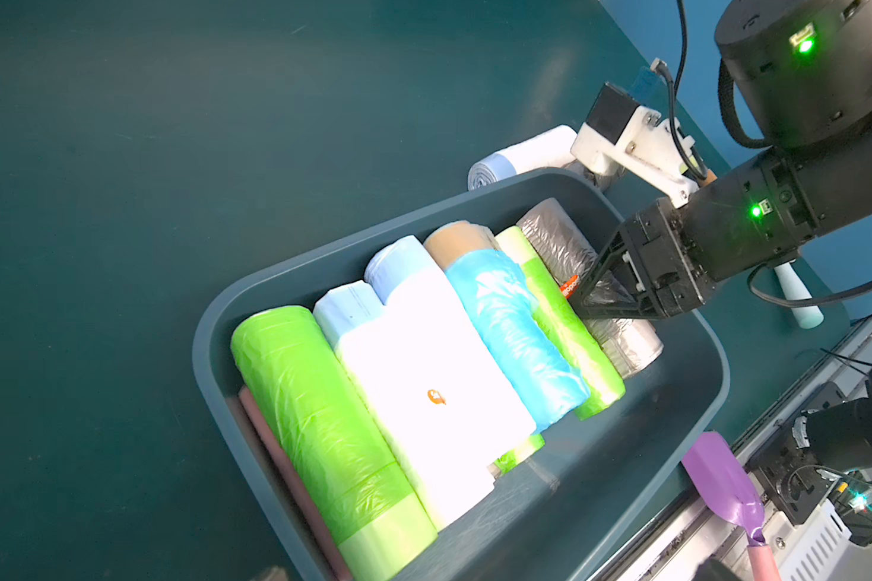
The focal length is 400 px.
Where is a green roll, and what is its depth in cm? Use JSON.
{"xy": [313, 410], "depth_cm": 20.2}
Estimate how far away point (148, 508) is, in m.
0.23
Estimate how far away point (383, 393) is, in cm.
22.4
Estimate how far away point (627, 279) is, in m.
0.29
